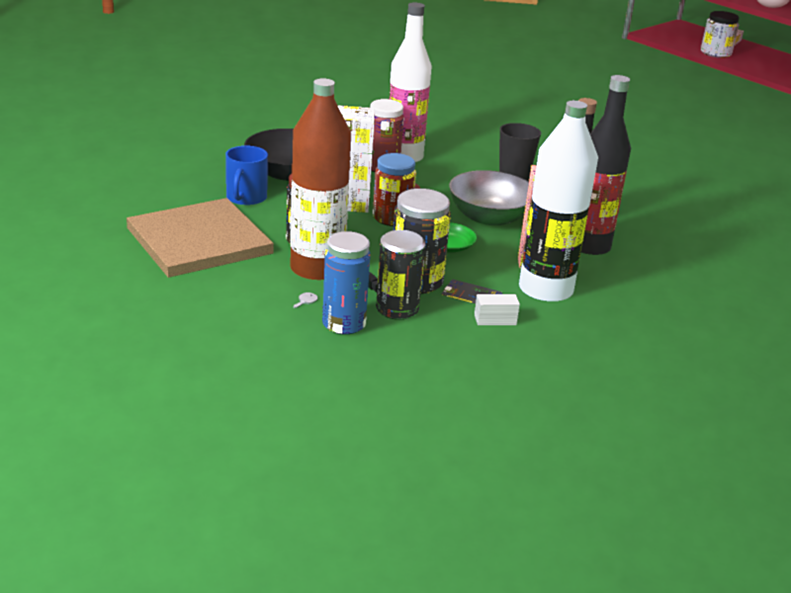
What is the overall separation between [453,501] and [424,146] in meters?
1.054

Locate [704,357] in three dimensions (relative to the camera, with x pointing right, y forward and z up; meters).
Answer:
(0.456, 1.567, -0.090)

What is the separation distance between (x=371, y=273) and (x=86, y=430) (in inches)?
20.93

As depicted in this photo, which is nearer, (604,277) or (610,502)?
(610,502)

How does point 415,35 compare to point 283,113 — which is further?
point 283,113

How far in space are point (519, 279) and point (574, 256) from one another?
11.6 centimetres

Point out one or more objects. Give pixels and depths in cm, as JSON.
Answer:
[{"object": "jar", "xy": [387, 129], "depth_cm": 198.2}, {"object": "cup", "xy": [518, 148], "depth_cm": 196.3}]

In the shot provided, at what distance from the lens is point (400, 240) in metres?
1.553

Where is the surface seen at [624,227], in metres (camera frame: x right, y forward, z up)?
(0.412, 1.912, 0.124)

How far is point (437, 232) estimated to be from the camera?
1609 mm

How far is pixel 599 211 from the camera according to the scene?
177.3 centimetres

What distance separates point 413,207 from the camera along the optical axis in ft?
5.235

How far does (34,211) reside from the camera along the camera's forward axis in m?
1.807

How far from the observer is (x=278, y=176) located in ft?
6.383

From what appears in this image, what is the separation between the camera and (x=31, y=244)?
1.712 meters

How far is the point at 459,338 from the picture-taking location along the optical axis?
1564mm

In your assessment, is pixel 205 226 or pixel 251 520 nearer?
pixel 251 520

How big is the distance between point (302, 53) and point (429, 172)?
0.710m
